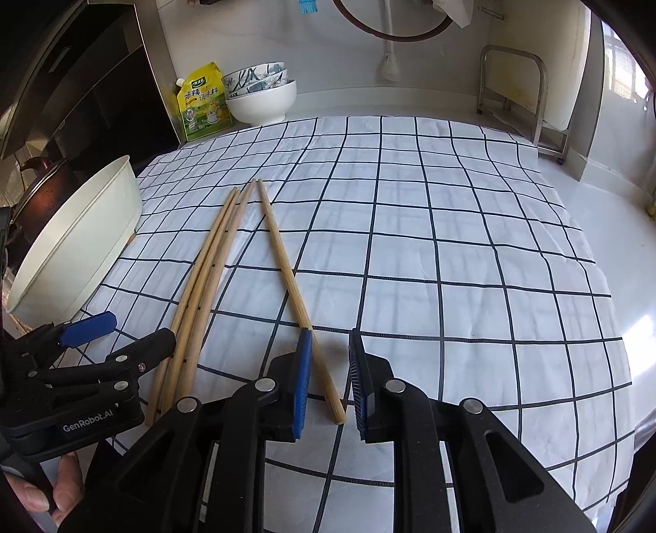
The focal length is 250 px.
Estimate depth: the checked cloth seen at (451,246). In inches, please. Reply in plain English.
Along the camera's viewing axis, the checked cloth seen at (451,246) is 6.5 inches out.
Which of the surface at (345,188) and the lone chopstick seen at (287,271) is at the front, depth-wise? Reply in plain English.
Of the surface at (345,188) and the lone chopstick seen at (287,271), the shallower in depth is the lone chopstick seen at (287,271).
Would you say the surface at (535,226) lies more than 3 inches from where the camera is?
Yes
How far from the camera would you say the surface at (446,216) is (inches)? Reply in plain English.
The surface at (446,216) sits 7.3 inches from the camera.
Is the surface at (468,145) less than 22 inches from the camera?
Yes
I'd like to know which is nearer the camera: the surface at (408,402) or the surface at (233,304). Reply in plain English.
Comparing how far the surface at (408,402) and the surface at (233,304) are from the camera, the nearer is the surface at (408,402).
